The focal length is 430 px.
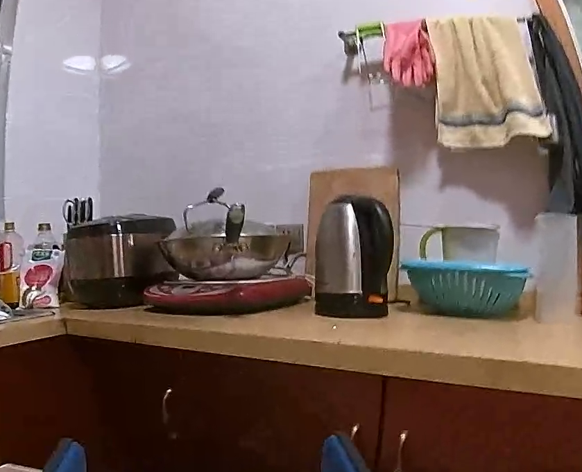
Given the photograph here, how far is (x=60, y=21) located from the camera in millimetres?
1504

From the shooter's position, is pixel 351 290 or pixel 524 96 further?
pixel 524 96

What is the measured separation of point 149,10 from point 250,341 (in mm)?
1542

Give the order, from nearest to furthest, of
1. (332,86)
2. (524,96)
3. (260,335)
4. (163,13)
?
(260,335) → (524,96) → (332,86) → (163,13)

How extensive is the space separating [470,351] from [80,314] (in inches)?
33.05

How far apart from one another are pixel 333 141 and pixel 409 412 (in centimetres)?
84.1

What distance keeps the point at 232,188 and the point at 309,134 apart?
30.2cm

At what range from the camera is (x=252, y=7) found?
4.369ft

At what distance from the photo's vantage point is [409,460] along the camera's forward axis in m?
0.52

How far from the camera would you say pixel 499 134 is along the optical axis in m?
0.92

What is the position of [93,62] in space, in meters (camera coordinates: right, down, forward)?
(-0.813, -0.825, 1.661)

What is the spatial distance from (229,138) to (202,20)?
1.685 ft

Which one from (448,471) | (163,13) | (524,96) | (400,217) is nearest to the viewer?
(448,471)

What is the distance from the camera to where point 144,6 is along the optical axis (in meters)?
1.57

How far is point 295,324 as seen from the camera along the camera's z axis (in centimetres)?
72.5

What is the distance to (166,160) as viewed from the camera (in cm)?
148.1

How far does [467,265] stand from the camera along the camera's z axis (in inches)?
29.53

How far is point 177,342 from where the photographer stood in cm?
69.5

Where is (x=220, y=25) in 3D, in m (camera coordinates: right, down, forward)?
(-0.207, -0.769, 1.389)

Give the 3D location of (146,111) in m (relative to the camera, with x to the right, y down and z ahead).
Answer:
(-0.526, -0.502, 1.535)

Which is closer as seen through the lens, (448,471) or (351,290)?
(448,471)

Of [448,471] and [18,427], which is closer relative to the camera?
[448,471]

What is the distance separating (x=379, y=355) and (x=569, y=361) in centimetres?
26.3
